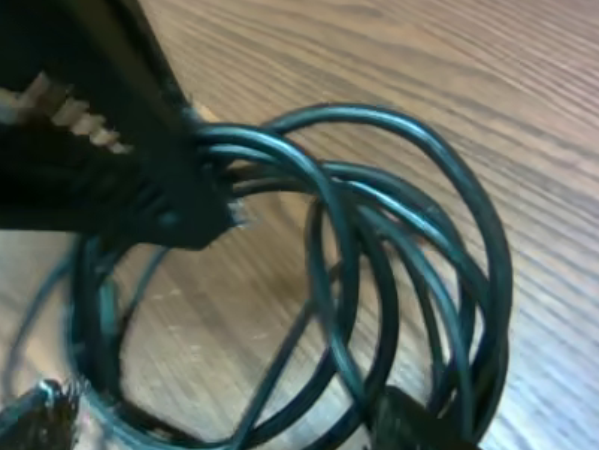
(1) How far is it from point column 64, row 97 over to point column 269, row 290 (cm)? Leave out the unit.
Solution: 17.9
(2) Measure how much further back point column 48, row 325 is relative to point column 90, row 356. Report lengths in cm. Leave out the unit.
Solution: 13.5
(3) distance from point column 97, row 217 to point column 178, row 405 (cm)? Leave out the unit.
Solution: 15.7
